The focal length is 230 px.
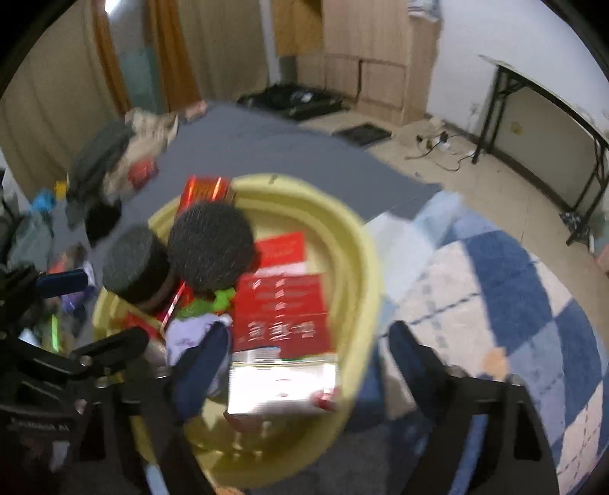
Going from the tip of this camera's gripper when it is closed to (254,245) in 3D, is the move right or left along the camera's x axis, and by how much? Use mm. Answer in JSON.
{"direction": "left", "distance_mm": 41}

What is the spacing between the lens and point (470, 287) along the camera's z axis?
0.533ft

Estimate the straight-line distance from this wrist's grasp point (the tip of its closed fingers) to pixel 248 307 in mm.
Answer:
37

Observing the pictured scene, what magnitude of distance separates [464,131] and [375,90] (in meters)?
0.756

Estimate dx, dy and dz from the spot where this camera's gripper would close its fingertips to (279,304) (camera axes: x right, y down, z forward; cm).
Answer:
(-1.7, -1.2, 0.0)

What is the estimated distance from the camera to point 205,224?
0.152 meters

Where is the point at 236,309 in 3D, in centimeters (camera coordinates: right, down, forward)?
(-4.2, 2.9, 13.3)

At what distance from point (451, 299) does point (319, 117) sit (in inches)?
66.85

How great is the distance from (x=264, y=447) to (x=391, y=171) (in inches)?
11.78

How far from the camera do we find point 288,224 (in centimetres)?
20.6

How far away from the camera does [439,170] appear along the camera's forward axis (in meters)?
1.052

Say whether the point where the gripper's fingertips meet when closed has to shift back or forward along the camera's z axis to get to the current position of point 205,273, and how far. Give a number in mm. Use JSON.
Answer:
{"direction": "forward", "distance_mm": 24}

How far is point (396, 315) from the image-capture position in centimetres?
16.3

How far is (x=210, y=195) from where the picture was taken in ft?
0.652

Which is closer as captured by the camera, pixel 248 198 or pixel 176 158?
pixel 248 198

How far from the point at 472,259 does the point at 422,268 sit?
54 millimetres

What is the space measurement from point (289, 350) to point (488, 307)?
6.44 inches

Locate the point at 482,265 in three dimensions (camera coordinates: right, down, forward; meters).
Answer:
(0.160, 0.005, 0.171)

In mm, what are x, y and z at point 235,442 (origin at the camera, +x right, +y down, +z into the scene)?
(-48, 120, 115)

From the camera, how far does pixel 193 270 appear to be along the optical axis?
0.491 feet

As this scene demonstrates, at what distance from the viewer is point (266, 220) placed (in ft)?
0.712

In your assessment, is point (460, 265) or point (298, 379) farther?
point (460, 265)

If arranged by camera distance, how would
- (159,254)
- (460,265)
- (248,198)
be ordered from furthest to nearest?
(248,198), (460,265), (159,254)

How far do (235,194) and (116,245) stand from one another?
125mm

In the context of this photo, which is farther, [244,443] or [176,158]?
[176,158]

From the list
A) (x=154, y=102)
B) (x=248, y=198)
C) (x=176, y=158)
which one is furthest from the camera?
(x=154, y=102)

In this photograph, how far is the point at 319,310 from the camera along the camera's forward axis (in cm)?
12.4
